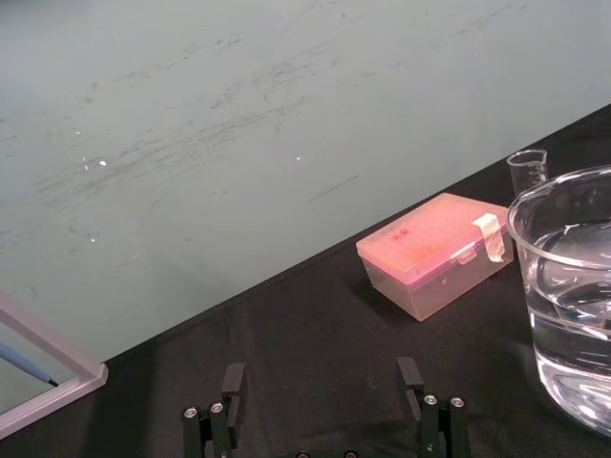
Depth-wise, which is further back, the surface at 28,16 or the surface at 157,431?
The more distant is the surface at 28,16.
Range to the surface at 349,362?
The depth is 294mm.
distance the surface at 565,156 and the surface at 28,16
I get 683mm.
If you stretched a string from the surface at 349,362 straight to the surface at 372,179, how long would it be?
Around 496mm.
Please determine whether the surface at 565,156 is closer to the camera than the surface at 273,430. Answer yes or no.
no
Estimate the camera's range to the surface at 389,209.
Maybe 778mm.
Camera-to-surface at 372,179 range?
Somewhere near 739mm.
